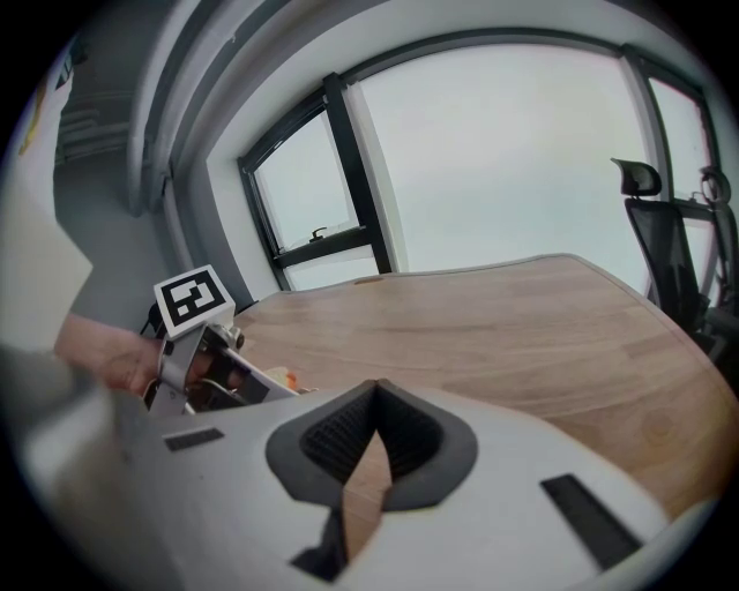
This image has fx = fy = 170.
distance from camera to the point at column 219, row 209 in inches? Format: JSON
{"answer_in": 34.7}
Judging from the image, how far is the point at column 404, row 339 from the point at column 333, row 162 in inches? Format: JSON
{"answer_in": 39.9}
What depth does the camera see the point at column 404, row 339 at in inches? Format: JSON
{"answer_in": 10.9}
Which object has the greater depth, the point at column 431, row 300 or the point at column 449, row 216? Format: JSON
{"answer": "point at column 449, row 216"}
